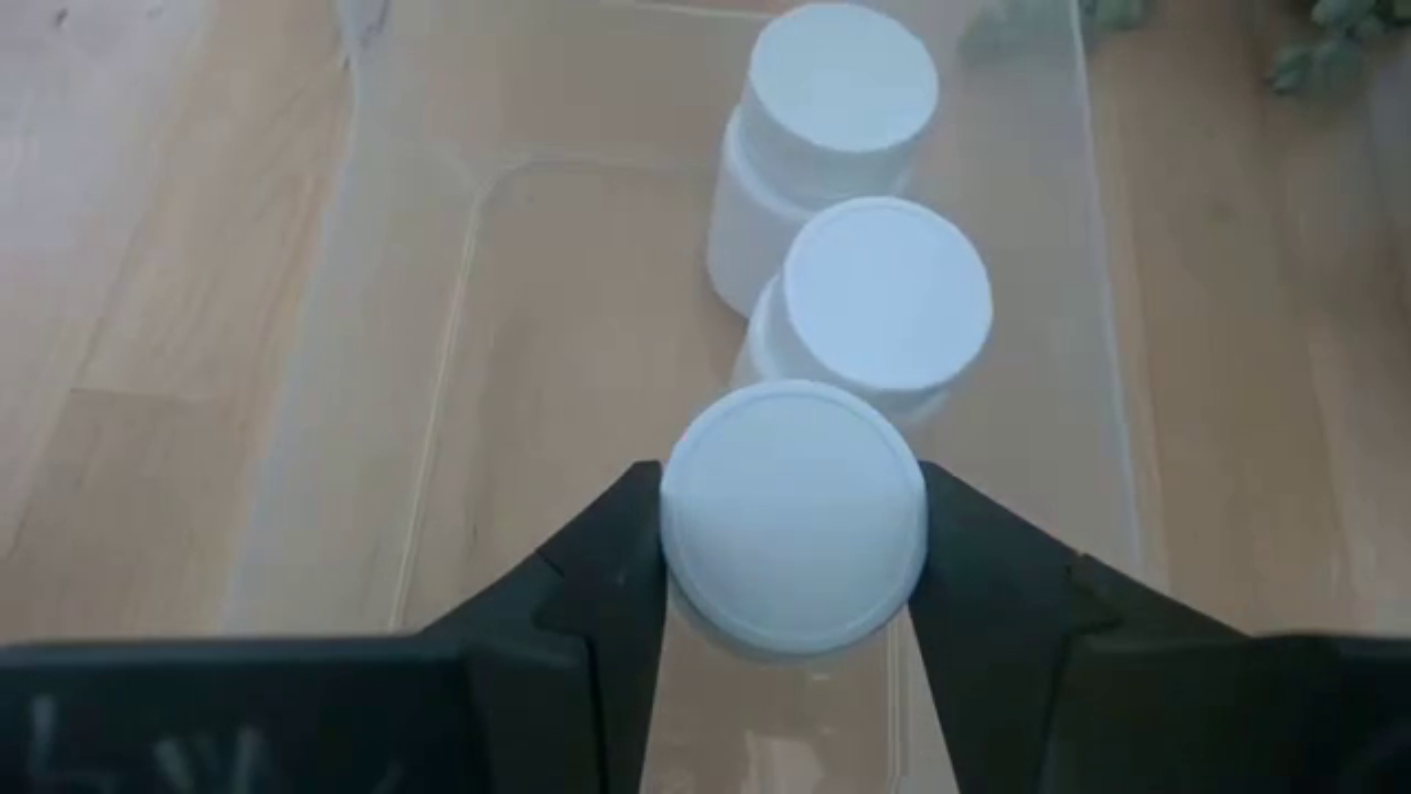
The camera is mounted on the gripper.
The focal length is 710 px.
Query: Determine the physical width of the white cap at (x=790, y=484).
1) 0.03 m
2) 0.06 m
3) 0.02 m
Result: 1
